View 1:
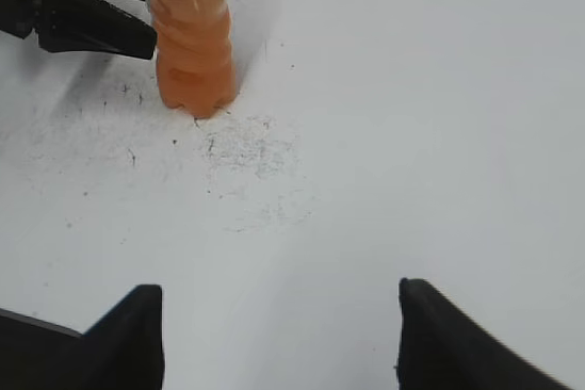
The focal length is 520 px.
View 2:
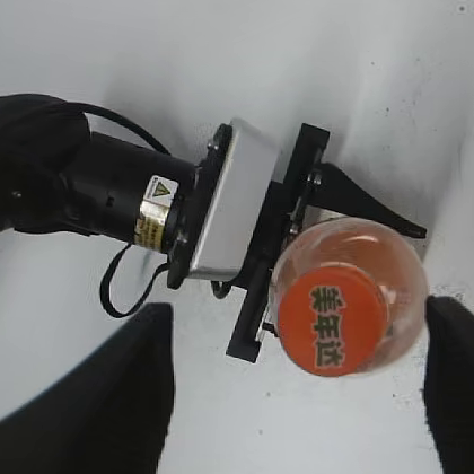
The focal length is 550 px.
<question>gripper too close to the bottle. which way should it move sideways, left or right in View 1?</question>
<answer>right</answer>
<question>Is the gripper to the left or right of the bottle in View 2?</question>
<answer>left</answer>
